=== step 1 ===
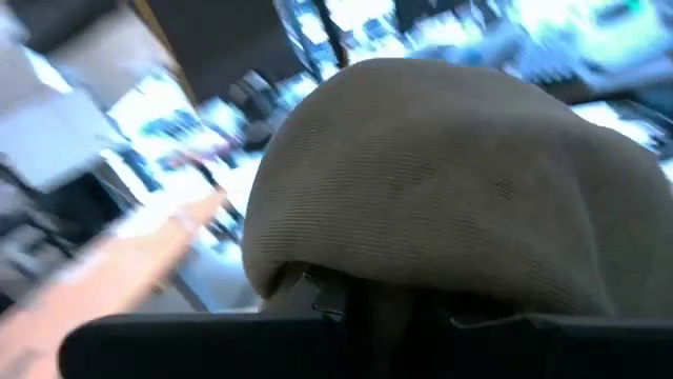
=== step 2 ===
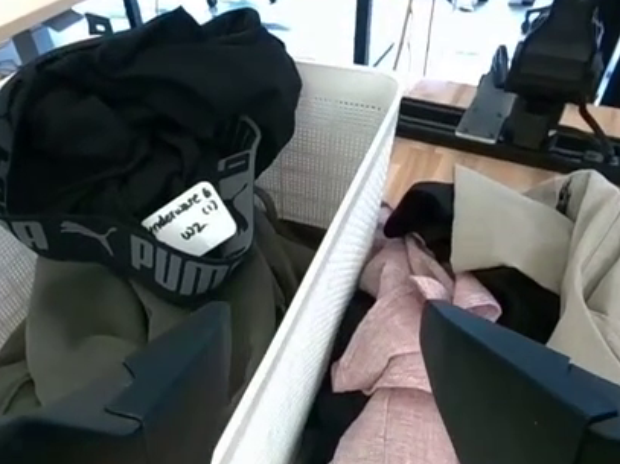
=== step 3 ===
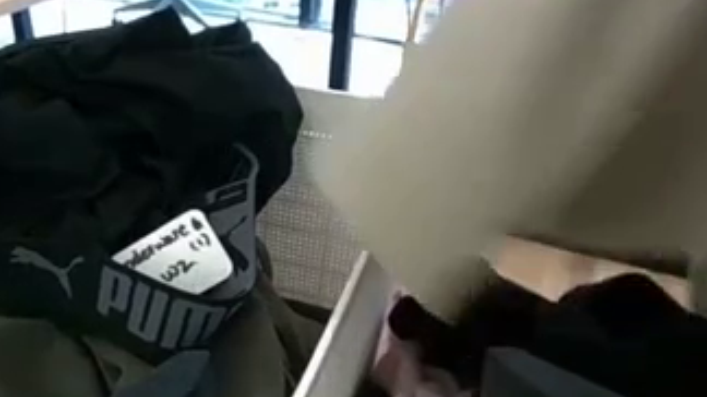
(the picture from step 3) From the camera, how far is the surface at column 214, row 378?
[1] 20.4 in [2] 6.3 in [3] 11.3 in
3
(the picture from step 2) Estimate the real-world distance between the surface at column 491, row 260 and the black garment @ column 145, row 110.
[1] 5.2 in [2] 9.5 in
2
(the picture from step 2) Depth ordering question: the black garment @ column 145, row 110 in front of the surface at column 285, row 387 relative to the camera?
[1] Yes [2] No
2
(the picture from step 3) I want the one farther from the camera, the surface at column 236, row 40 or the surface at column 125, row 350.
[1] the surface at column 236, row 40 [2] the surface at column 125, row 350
1
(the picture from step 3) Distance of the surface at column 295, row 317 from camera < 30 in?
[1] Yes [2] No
1
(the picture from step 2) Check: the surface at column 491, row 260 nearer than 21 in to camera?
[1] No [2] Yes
2
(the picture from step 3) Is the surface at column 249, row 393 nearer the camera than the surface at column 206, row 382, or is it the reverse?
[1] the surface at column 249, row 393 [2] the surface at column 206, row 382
2
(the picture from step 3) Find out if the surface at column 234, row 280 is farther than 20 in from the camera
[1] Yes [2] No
2
